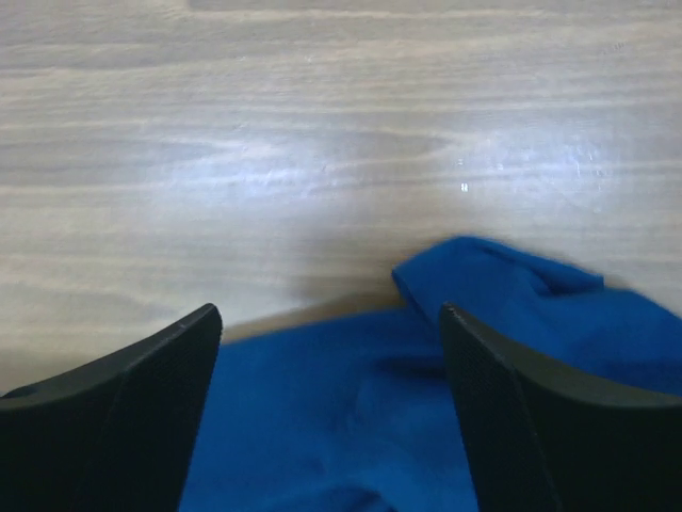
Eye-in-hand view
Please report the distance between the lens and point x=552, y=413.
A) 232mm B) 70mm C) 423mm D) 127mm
B
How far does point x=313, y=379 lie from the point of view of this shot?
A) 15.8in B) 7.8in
B
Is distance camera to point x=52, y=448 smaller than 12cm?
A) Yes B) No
A
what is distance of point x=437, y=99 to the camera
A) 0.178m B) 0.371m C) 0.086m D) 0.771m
A
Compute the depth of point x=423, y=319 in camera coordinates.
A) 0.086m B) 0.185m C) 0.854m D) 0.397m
B
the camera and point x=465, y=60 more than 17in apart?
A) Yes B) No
B
